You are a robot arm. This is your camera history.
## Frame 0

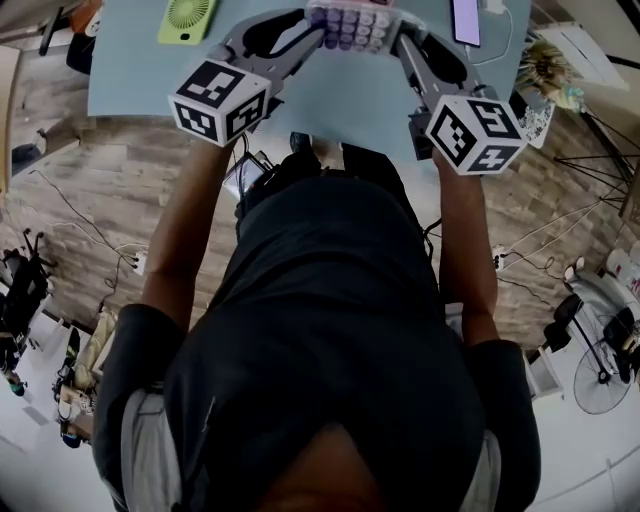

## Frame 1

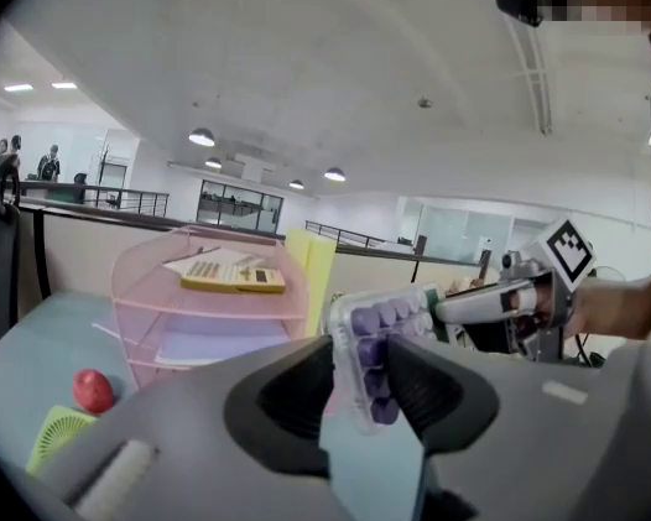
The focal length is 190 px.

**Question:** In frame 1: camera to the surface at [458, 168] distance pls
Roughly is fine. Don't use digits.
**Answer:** Two hundred seventy-one centimetres

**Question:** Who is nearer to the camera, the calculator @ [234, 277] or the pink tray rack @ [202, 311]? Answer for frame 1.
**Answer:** The pink tray rack

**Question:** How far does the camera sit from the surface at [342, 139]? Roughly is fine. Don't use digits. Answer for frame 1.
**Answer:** Three hundred ninety-one centimetres

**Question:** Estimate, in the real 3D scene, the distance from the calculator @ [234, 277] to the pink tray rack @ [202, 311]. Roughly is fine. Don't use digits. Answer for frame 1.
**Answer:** Eight centimetres

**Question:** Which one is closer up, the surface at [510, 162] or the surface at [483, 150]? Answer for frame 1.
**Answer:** The surface at [510, 162]

